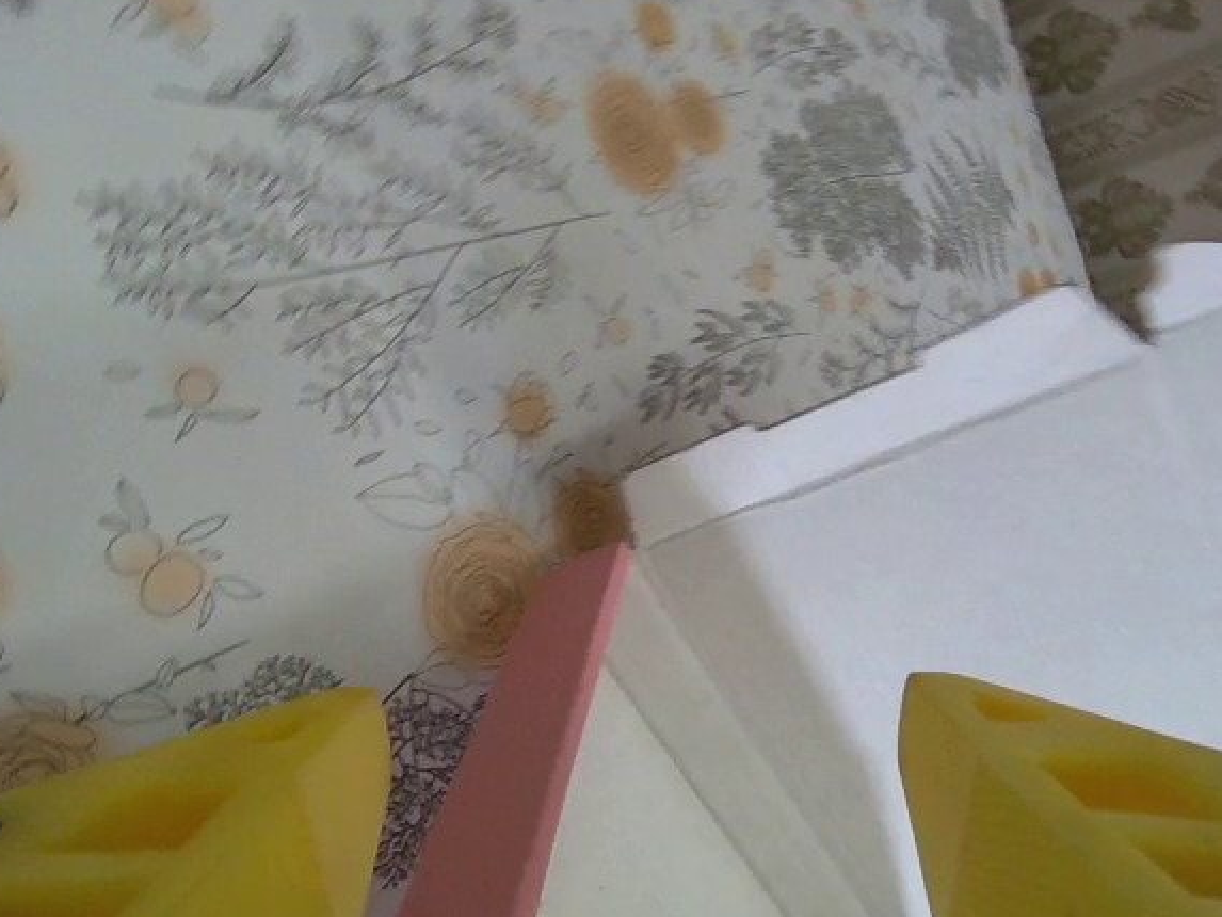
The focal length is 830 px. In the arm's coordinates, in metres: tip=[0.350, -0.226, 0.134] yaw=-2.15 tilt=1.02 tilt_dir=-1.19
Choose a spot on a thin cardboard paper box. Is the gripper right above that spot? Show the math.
Thin cardboard paper box: at (1050, 510)
Where the gripper would land: (258, 706)
Offset right in the picture ≈ 0.129 m
Offset up in the picture ≈ 0.040 m
Picture right, in the arm's axes = (cos(yaw), sin(yaw)) = (cos(-2.15), sin(-2.15)) = (-0.547, -0.837)
Picture up, in the arm's axes = (-sin(yaw), cos(yaw)) = (0.837, -0.547)
Move = offset right · picture right + offset up · picture up = 0.129 · (-0.547, -0.837) + 0.040 · (0.837, -0.547) = (-0.037, -0.130) m
Goal = tip + move = (0.350, -0.226) + (-0.037, -0.130) = (0.313, -0.356) m
Length of the move = √((-0.037)² + (-0.130)²) = 0.135 m
Lined up (within 0.02 m)? 0.135 ≥ 0.02, so no
